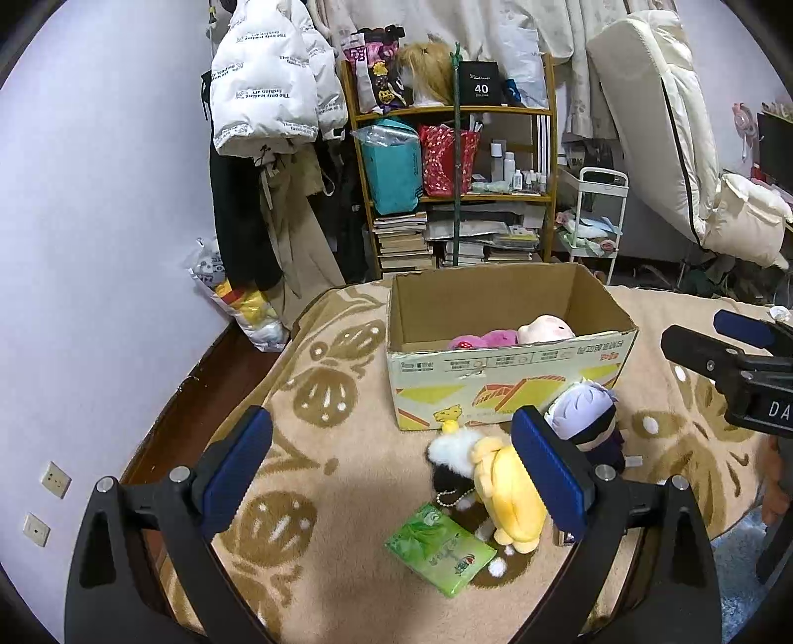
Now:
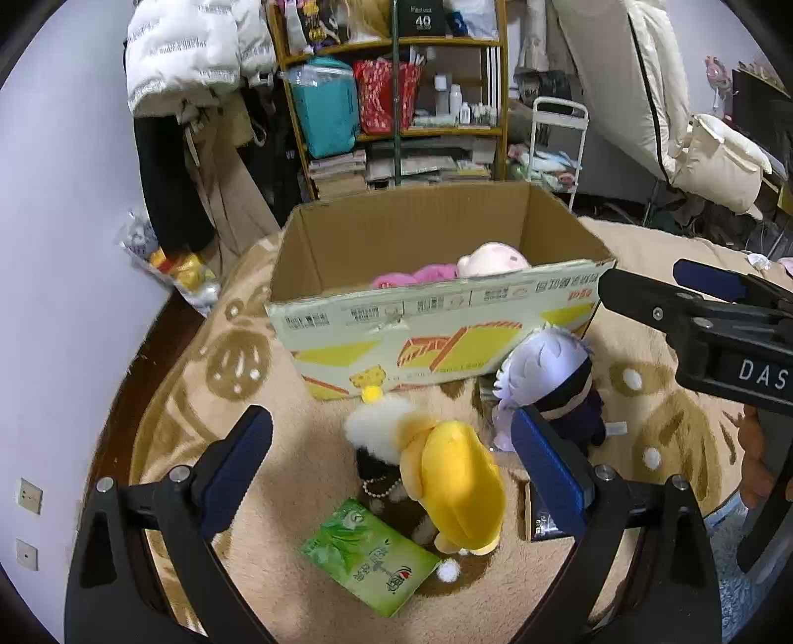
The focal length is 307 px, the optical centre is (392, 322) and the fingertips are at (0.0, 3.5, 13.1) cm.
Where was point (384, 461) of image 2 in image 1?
[461, 475]
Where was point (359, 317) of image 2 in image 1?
[454, 367]
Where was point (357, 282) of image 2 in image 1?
[436, 339]
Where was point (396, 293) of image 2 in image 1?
[483, 351]
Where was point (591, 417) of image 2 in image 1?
[614, 452]
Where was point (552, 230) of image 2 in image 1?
[591, 305]
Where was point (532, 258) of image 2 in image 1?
[574, 328]
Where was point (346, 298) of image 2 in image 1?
[448, 353]
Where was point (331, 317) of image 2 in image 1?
[435, 365]
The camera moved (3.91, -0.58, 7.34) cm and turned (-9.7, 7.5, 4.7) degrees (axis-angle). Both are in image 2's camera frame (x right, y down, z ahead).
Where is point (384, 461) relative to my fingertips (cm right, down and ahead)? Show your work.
Same point in image 1: (461, 475)
Lens distortion: too large to triangulate
Depth by eye ≈ 18.1 cm
Right of the camera ≈ -0.5 cm
Down from the camera ≈ 8.8 cm
Offset = (right, down, depth) − fingertips = (-0.5, 8.8, 18.1) − (0.0, 3.5, 13.1) = (-0.5, 5.3, 5.0) cm
Would the fingertips close on that exact spot? no
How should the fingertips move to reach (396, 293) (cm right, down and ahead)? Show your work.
Same point in image 1: (483, 351)
Lens distortion: too large to triangulate
Depth by eye ≈ 16.7 cm
Right of the camera = (x − centre x) × depth ÷ focal length = (396 − 392) × 16.7 ÷ 307 = 0.2 cm
Down from the camera = (y − centre y) × depth ÷ focal length = (293 − 322) × 16.7 ÷ 307 = -1.6 cm
Offset = (right, down, depth) − fingertips = (0.2, -1.6, 16.7) − (0.0, 3.5, 13.1) = (0.2, -5.1, 3.6) cm
Would the fingertips close on that exact spot? no
